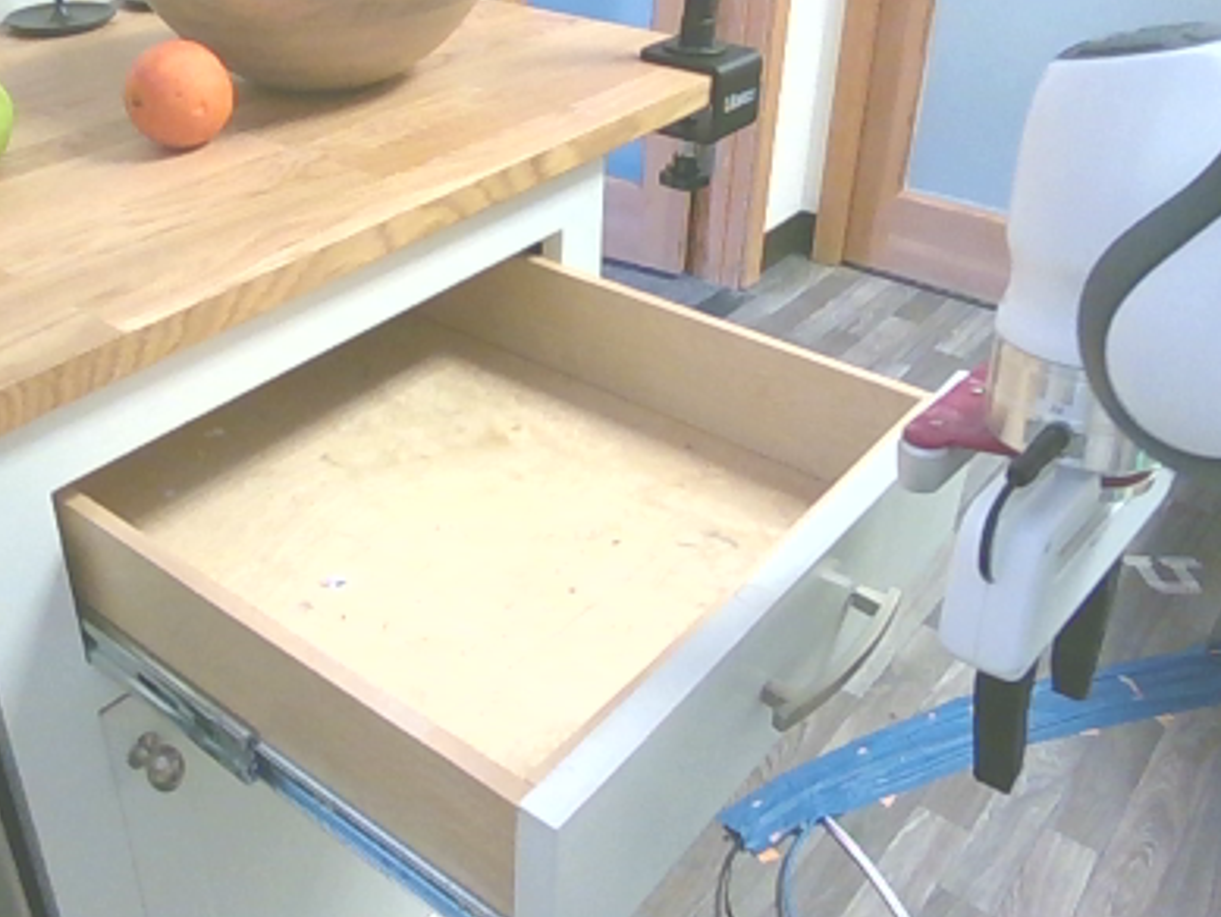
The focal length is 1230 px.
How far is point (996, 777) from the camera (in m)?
0.58
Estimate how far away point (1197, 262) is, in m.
0.38
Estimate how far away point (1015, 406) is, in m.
0.53
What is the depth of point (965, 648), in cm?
51.0
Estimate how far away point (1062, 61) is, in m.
0.49
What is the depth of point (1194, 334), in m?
0.38
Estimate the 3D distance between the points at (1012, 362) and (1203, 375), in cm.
15.0
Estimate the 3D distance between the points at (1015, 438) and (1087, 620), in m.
0.15
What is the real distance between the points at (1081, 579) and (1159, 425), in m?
0.17
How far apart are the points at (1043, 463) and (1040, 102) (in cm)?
14.6
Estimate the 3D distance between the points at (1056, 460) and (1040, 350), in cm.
4.6
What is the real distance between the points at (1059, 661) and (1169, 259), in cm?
33.0
